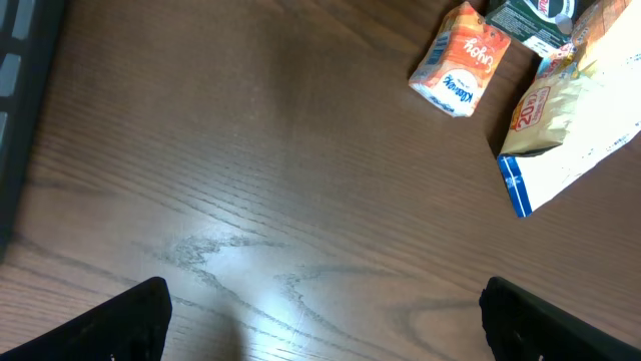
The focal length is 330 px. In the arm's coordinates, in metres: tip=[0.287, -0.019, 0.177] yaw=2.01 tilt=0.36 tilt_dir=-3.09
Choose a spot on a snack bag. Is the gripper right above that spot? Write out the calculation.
Snack bag: pixel (451, 78)
Spot straight below the gripper: (290, 195)
Offset right in the image ≈ 0.120 m
Offset up in the image ≈ 0.094 m
Image right, in the arm's axes = (cos(yaw), sin(yaw)) = (cos(2.01), sin(2.01)) = (-0.425, 0.905)
Image up, in the arm's axes = (-sin(yaw), cos(yaw)) = (-0.905, -0.425)
Move = offset right × image right + offset up × image up = 0.120 × (-0.425, 0.905) + 0.094 × (-0.905, -0.425) = (-0.136, 0.069) m
New position = tip + move = (0.287, -0.019) + (-0.136, 0.069) = (0.151, 0.050) m
Distance to move = √((-0.136)² + 0.069²) = 0.153 m
Lined up (within 0.02 m)? 0.153 ≥ 0.02, so no
